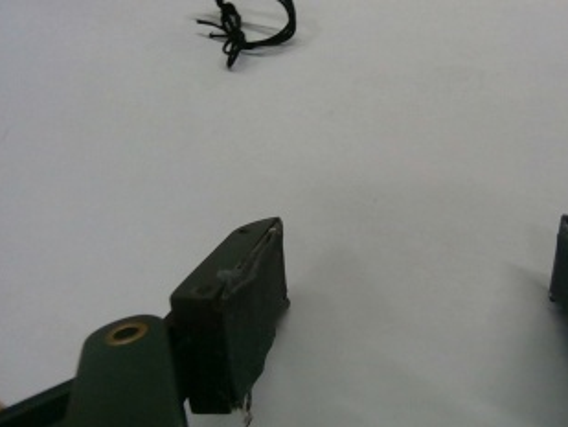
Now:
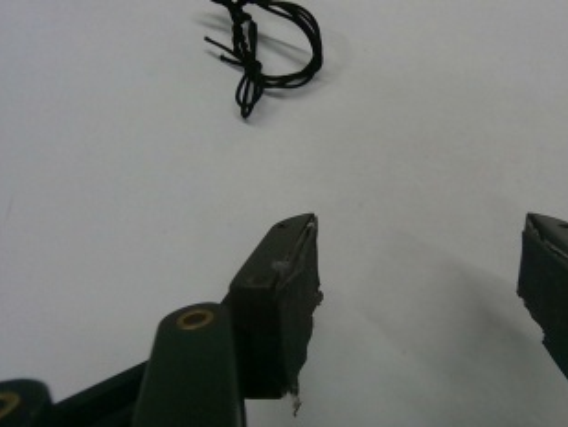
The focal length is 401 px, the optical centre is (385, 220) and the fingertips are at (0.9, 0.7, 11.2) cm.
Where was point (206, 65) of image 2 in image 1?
[196, 39]
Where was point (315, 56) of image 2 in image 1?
[290, 20]
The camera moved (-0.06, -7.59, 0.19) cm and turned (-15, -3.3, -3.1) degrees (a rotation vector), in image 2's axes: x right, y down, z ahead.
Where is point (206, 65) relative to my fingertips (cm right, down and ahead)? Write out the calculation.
Same point in image 1: (196, 39)
Lens distortion: small
Without the rotation = (196, 39) rotated by (15, 3.3, 3.1) degrees = (208, -112)
Shift in y = -112 - 65 = -177 px
Pixels from centre = -112 - 220 = -332 px
Depth = (focal length * move down - pixels from centre * move ahead) / shift = (401 * (-7.59) - (-332) * 0.19) / (-177) = (-3043.59 - (-63.08)) / (-177) = -2980.51 / (-177) = 16.8 cm
Right of the camera = (x - centre x) * depth / focal length = (206 - 385) * 16.8 / 401 = -7.5 cm
Down from the camera = (y - centre y) * depth / focal length = (65 - 220) * 16.8 / 401 = -6.5 cm
From the fingertips = (right, down, depth) - fingertips = (-7.5, -6.5, 16.8) - (0.9, 0.7, 11.2) = (-8.4, -7.2, 5.6) cm
Would the fingertips close on that exact spot? no
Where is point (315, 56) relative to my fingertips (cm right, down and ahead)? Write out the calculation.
Same point in image 1: (290, 20)
Lens distortion: small
Without the rotation = (290, 20) rotated by (15, 3.3, 3.1) degrees = (314, -137)
Shift in y = -137 - 56 = -193 px
Pixels from centre = -137 - 220 = -357 px
Depth = (focal length * move down - pixels from centre * move ahead) / shift = (401 * (-7.59) - (-357) * 0.19) / (-193) = (-3043.59 - (-67.83)) / (-193) = -2975.76 / (-193) = 15.4 cm
Right of the camera = (x - centre x) * depth / focal length = (315 - 385) * 15.4 / 401 = -2.7 cm
Down from the camera = (y - centre y) * depth / focal length = (56 - 220) * 15.4 / 401 = -6.3 cm
From the fingertips = (right, down, depth) - fingertips = (-2.7, -6.3, 15.4) - (0.9, 0.7, 11.2) = (-3.6, -7.0, 4.2) cm
Would the fingertips close on that exact spot? no
